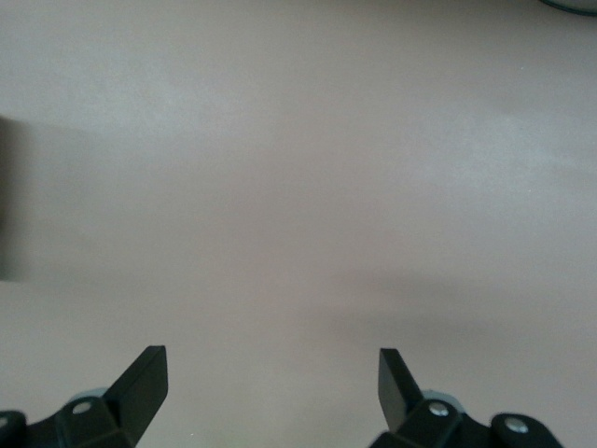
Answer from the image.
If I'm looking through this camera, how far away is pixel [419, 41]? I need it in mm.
It's roughly 547 mm from the lens.
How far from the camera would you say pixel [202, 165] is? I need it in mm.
Around 562 mm.
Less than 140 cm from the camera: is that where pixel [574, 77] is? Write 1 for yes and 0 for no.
1
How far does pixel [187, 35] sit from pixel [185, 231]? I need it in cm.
It comes to 29.6 cm.
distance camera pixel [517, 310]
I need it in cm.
It's roughly 61.3 cm from the lens.
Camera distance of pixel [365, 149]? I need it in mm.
Depth: 567 mm.
